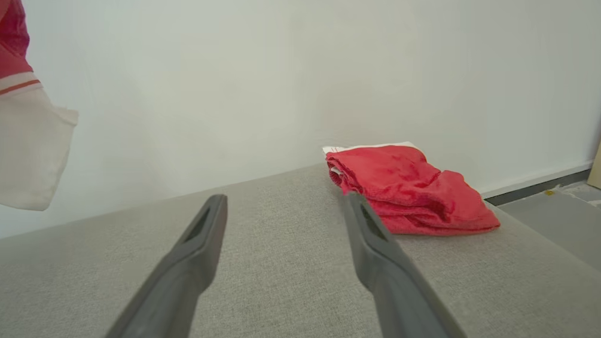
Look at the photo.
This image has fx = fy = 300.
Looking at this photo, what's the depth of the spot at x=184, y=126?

0.575 m.

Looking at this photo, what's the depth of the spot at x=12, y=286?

0.292 m.

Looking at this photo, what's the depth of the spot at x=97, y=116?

0.530 m.

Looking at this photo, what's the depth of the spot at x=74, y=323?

0.238 m.

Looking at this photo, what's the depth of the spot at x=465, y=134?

0.746 m.

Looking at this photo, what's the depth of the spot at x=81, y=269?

0.304 m.

